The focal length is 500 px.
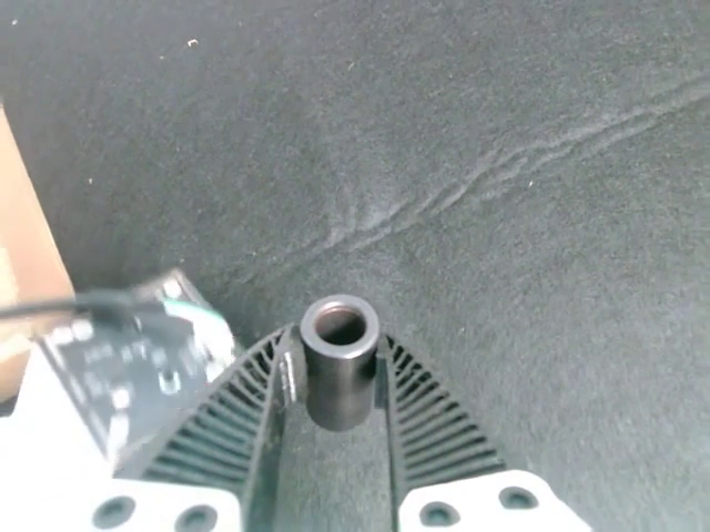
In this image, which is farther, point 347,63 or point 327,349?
point 347,63

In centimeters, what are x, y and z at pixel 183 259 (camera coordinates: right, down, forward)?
(-8.3, -0.3, 22.7)

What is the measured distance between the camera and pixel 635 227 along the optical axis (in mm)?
219

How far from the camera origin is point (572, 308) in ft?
0.69

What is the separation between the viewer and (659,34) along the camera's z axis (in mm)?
246

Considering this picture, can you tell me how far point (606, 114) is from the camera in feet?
0.77

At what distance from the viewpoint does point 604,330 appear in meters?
0.21

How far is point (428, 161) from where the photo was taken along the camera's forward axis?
0.760ft

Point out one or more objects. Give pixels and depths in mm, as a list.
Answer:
- black sleeve (334, 392): 129 mm

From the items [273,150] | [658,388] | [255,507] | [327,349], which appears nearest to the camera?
[255,507]

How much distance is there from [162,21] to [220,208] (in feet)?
0.37

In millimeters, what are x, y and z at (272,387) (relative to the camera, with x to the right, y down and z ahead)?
(-20, 26, 107)

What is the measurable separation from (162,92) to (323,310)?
181 millimetres

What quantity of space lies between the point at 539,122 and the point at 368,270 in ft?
0.35

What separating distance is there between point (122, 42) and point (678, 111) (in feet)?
0.91

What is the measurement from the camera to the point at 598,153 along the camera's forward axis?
0.750ft

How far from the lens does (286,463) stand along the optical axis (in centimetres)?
20.2

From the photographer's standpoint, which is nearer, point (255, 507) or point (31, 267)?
point (255, 507)
